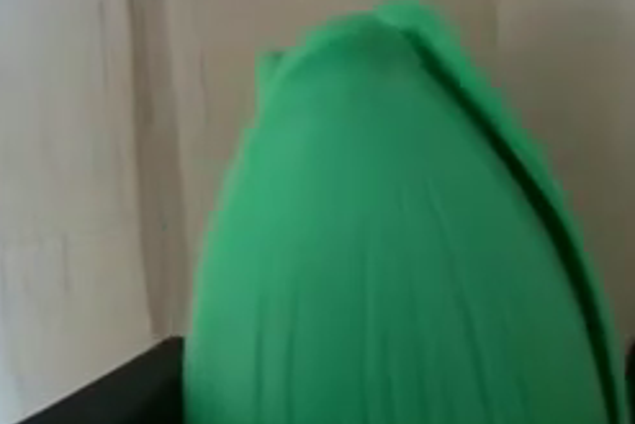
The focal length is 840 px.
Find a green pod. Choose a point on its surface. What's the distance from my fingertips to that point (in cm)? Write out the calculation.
Where the fingertips would meet: pixel (421, 374), depth ~ 11.0 cm
Green pod: pixel (402, 371), depth ~ 8.1 cm
Forward = object depth - fingertip depth = 8.1 - 11.0 = -2.9 cm
Right of the fingertips ~ -0.4 cm
Down from the fingertips ~ -0.5 cm
Straight-line distance = sqrt(forward**2 + right**2 + down**2) = sqrt((-2.9)**2 + (-0.4)**2 + (-0.5)**2) = 3.0 cm
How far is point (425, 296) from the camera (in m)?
0.08
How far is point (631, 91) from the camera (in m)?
0.10
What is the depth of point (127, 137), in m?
0.12
